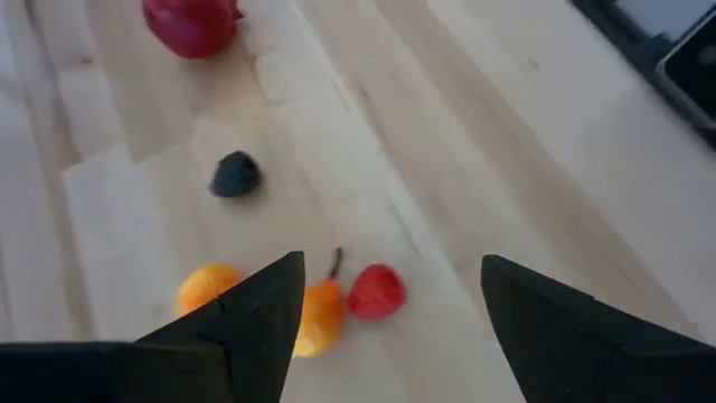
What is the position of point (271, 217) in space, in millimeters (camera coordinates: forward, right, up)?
(193, -48, -7)

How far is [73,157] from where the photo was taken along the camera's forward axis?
8.68 inches

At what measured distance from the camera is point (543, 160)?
184mm

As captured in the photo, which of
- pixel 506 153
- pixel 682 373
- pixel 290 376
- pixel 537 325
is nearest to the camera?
pixel 682 373

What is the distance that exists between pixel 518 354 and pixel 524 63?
0.172 meters

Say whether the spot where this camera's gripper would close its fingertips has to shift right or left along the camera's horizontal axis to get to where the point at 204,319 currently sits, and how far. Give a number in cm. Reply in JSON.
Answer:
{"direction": "left", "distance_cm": 3.9}

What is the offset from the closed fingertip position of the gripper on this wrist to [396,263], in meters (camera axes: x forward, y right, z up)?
(0.068, 0.007, -0.010)

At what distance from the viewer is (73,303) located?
19.1cm

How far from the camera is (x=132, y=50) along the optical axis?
0.241 meters

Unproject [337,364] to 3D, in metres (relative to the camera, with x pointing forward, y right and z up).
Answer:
(0.166, -0.011, -0.073)

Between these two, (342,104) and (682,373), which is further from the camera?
(342,104)

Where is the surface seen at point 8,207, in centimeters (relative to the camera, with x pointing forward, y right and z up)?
(21.5, -21.1, -0.2)

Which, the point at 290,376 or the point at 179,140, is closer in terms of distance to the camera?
the point at 290,376

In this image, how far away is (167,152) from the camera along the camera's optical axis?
213 mm

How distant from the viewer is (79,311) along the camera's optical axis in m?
0.189

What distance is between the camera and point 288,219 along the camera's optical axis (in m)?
0.191

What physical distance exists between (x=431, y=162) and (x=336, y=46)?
9.7 centimetres

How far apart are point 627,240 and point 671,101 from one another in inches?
3.07

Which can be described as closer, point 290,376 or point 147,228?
point 290,376

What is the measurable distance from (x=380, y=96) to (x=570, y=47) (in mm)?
110

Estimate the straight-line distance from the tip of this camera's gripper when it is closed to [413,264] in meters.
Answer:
0.069

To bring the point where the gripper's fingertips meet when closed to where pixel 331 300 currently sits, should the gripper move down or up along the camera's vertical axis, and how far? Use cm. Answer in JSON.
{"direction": "down", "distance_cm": 2.3}

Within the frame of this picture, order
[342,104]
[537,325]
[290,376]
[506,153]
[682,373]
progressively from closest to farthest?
[682,373]
[537,325]
[290,376]
[506,153]
[342,104]

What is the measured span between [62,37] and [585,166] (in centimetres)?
34.6

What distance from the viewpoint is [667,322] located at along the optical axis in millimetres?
155

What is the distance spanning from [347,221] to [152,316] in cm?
11.1

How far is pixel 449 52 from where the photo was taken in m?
0.210
